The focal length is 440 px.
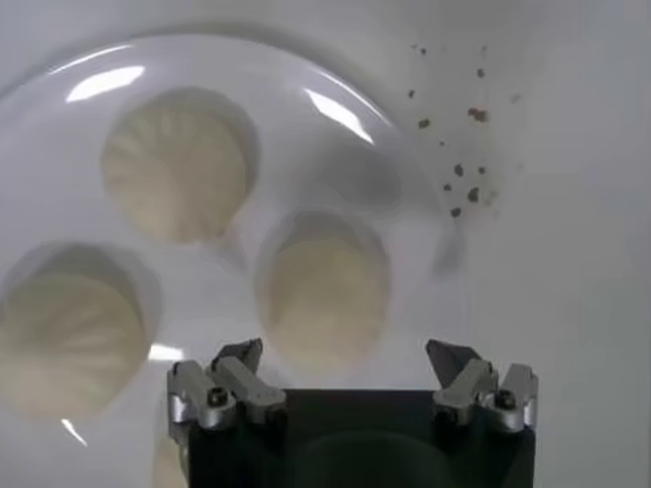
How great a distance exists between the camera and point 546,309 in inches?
12.09

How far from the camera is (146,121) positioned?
25.6cm

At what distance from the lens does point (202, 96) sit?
0.261m

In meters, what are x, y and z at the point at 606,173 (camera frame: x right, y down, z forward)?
(0.202, -0.051, 0.315)

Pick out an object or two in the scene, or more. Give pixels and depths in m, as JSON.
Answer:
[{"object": "table", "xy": [588, 267], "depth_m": 0.312}]

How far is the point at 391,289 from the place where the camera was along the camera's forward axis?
285 mm

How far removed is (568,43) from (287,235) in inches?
9.52

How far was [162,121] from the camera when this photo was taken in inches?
10.16

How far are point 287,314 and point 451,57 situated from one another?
0.665 ft

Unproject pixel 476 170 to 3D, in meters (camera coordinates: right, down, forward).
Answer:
(0.103, -0.050, 0.299)

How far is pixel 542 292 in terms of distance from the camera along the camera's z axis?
30.7cm

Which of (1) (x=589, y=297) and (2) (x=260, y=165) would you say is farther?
(1) (x=589, y=297)

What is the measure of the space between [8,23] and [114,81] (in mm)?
71

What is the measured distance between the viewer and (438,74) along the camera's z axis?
0.295 m

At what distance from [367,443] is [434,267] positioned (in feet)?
0.554

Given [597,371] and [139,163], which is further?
[597,371]

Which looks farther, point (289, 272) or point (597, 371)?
point (597, 371)

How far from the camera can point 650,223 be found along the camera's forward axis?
0.321 meters
